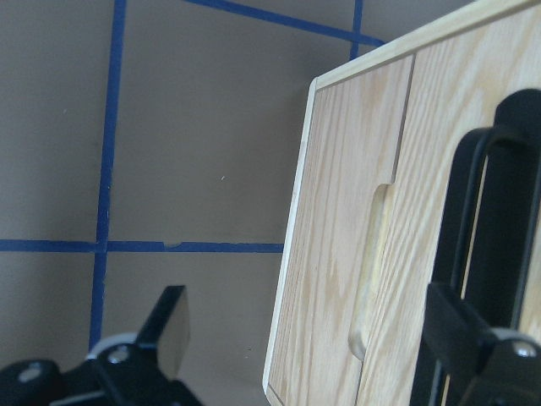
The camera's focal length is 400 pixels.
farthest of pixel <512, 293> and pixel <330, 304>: pixel <330, 304>
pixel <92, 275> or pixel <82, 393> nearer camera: pixel <82, 393>
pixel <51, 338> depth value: 34.2 cm
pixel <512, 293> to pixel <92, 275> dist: 32.2 cm
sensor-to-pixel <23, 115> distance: 32.1 cm
